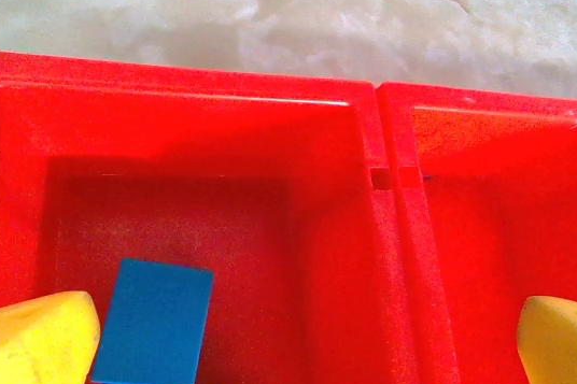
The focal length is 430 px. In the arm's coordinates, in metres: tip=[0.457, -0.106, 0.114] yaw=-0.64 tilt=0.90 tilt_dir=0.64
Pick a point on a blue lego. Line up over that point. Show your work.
Blue lego: pixel (152, 331)
Going straight down, the gripper lands at: (228, 324)
Error right in the picture ≈ -0.031 m
Error up in the picture ≈ -0.004 m
Picture right, in the arm's axes = (cos(yaw), sin(yaw)) = (cos(-0.64), sin(-0.64)) = (0.802, -0.597)
Picture up, in the arm's axes = (-sin(yaw), cos(yaw)) = (0.597, 0.802)
Move = error right * picture right + error up * picture up = -0.031 * (0.802, -0.597) + (-0.004) * (0.597, 0.802) = (-0.027, 0.015) m
Goal = tip + move = (0.457, -0.106) + (-0.027, 0.015) = (0.430, -0.091) m
Length of the move = sqrt((-0.027)^2 + 0.015^2) = 0.031 m
Already lined up (within 0.02 m)? 0.031 >= 0.02, so no
